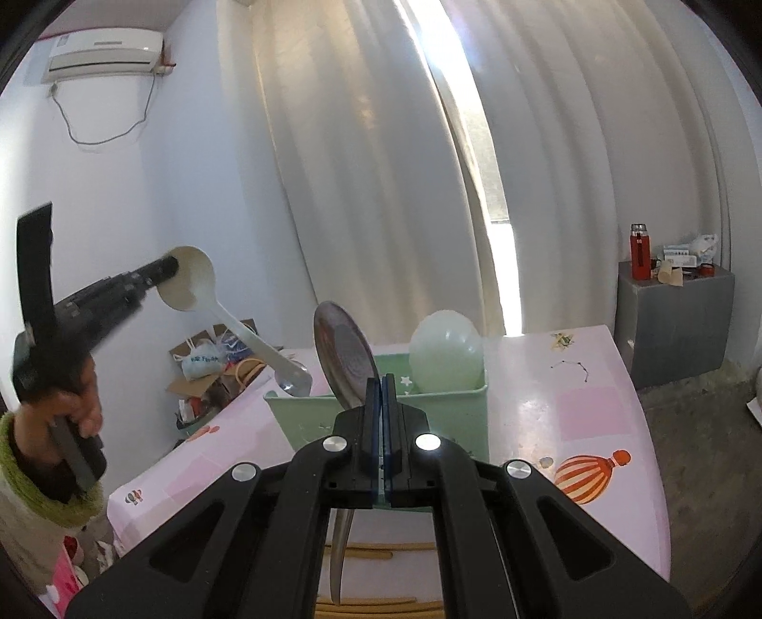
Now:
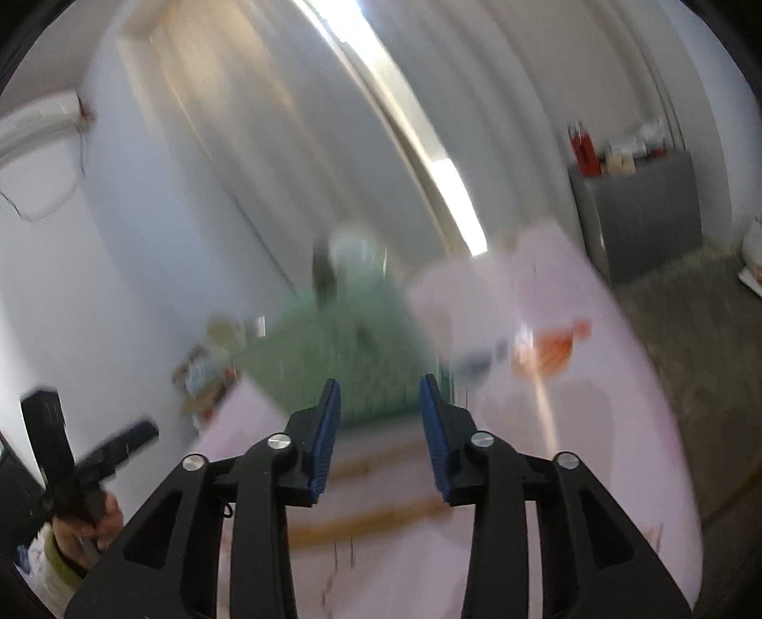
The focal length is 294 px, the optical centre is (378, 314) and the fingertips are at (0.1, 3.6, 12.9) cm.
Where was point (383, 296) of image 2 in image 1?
[474, 401]
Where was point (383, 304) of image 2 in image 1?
[473, 410]
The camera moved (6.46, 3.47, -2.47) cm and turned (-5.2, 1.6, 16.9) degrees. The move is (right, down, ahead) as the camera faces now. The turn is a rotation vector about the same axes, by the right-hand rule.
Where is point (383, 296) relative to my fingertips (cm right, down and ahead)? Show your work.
Match in image 1: (474, 401)
Lens distortion: too large to triangulate
Estimated depth ≈ 20.0 cm
Right of the camera = (x - centre x) · depth / focal length = (383 - 378) · 20.0 / 294 = 0.3 cm
Down from the camera = (y - centre y) · depth / focal length = (296 - 314) · 20.0 / 294 = -1.2 cm
Offset = (right, down, depth) - fingertips = (0.3, -1.2, 20.0) - (0.1, 3.6, 12.9) = (0.2, -4.8, 7.1) cm
Between the fingers? no
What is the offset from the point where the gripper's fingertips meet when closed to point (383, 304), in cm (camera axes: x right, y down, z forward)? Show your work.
Match in image 1: (473, 410)
Lens distortion: too large to triangulate
Estimated depth ≈ 20.2 cm
Right of the camera = (x - centre x) · depth / focal length = (383 - 378) · 20.2 / 294 = 0.3 cm
Down from the camera = (y - centre y) · depth / focal length = (304 - 314) · 20.2 / 294 = -0.7 cm
Offset = (right, down, depth) - fingertips = (0.3, -0.7, 20.2) - (0.1, 3.6, 12.9) = (0.2, -4.3, 7.3) cm
Between the fingers? no
